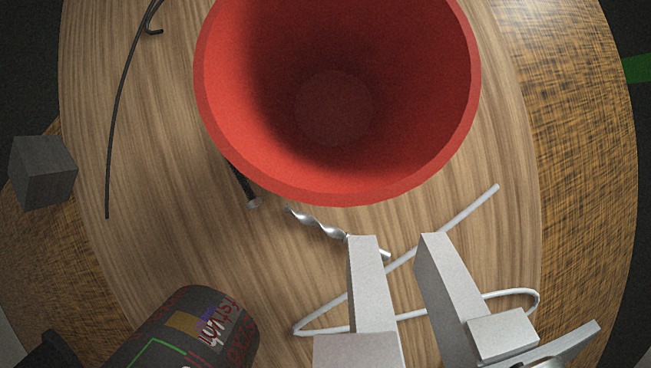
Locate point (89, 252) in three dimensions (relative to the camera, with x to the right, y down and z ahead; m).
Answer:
(-0.210, 0.061, 0.156)

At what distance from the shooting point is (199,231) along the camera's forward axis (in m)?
0.15

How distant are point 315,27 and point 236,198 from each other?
10.3 cm

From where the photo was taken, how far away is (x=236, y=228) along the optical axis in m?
0.15

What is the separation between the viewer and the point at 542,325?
160 millimetres

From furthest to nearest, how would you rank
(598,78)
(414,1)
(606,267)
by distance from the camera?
(606,267) → (598,78) → (414,1)

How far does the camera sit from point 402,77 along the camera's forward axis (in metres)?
0.09

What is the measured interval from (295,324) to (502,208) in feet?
0.52

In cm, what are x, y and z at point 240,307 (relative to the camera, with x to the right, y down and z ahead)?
(-5.5, 8.0, 14.9)

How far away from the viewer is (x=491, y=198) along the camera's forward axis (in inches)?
5.65

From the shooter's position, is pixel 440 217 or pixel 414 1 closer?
pixel 414 1

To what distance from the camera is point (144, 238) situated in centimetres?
15.2

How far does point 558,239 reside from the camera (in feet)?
0.48

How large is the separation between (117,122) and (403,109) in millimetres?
186

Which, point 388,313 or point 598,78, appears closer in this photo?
point 388,313

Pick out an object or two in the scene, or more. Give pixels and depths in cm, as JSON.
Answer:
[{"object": "cup", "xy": [337, 93], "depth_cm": 13.3}, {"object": "block", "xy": [46, 171], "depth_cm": 11.1}, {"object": "bolt", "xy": [246, 188], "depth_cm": 13.7}]

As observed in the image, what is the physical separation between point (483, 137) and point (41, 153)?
320 mm

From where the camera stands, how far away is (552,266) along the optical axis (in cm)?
15.1
